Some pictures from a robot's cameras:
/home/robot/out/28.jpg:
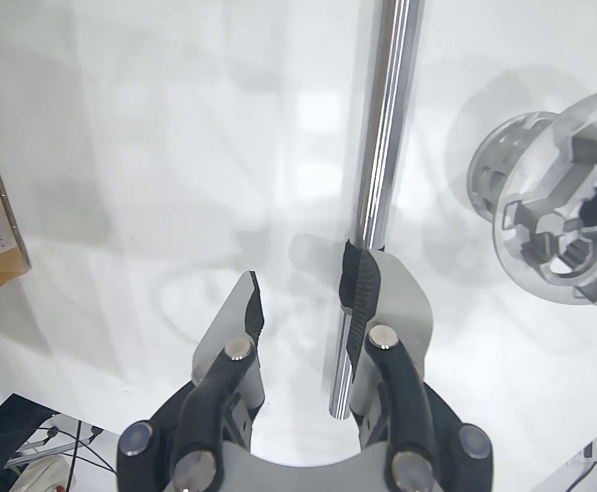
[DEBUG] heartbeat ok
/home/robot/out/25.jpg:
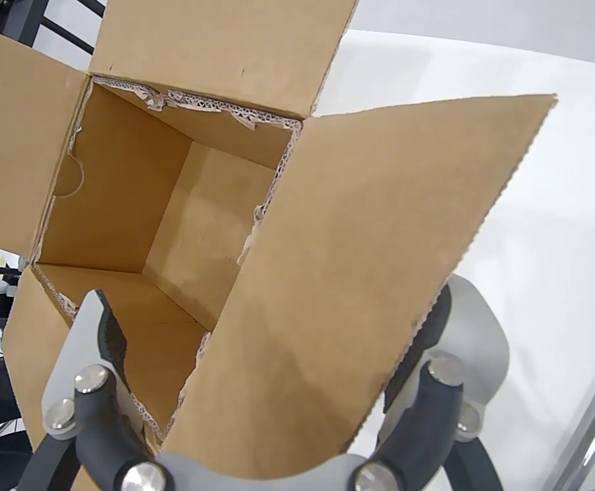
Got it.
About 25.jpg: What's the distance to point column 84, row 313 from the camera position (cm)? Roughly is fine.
roughly 10 cm
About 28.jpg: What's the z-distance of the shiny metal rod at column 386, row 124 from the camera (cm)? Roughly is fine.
roughly 12 cm
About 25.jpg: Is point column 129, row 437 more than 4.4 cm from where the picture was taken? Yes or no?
yes
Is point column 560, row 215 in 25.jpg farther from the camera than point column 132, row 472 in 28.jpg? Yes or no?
yes
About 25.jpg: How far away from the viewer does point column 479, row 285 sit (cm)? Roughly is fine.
roughly 27 cm
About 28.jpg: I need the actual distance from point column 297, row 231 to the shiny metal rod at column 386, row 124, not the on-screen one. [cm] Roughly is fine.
roughly 7 cm
